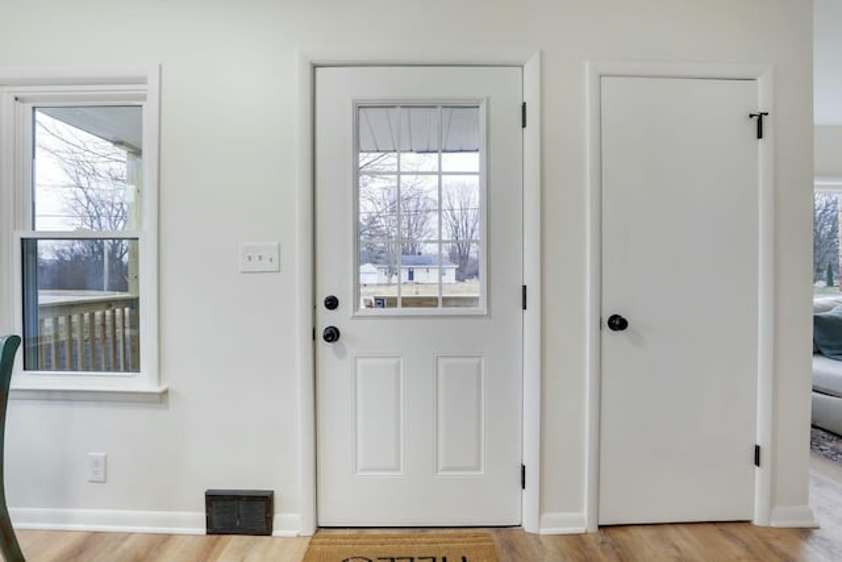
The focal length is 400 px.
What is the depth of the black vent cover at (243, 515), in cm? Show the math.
Opposite edges: (205, 512), (274, 513)
Actual span ≈ 28.9 cm
Span in pixels = √((274 − 205)² + (513 − 512)²) = 69 px
Depth = focal length × actual span ÷ span in pixels = 400 × 28.9 ÷ 69 = 167.5 cm
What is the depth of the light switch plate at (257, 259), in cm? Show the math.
Opposite edges: (238, 257), (280, 257)
Actual span ≈ 17.4 cm
Span in pixels = 280 − 238 = 42 px
Depth = focal length × actual span ÷ span in pixels = 400 × 17.4 ÷ 42 = 165.7 cm
